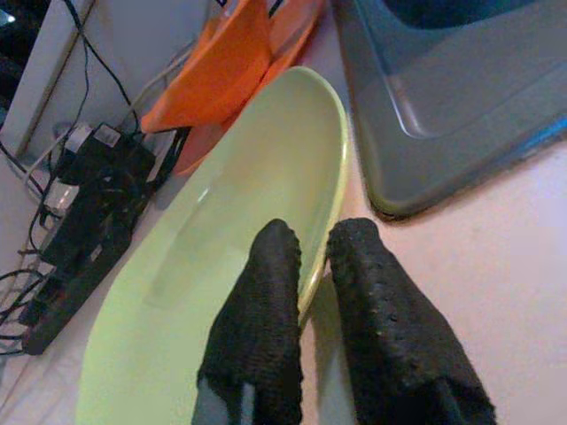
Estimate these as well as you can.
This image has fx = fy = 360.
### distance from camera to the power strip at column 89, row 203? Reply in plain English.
The depth is 44.7 cm.

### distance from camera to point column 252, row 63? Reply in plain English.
The depth is 28.7 cm.

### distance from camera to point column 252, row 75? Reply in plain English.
The depth is 29.3 cm.

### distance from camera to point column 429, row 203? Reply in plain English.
The depth is 10.8 cm.

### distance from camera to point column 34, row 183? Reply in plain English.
The depth is 64.1 cm.

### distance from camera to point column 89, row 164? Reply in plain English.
The depth is 54.8 cm.

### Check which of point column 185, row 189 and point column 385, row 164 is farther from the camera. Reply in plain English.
The farther one is point column 185, row 189.

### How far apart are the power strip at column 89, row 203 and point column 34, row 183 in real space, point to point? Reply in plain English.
Approximately 28.5 cm.

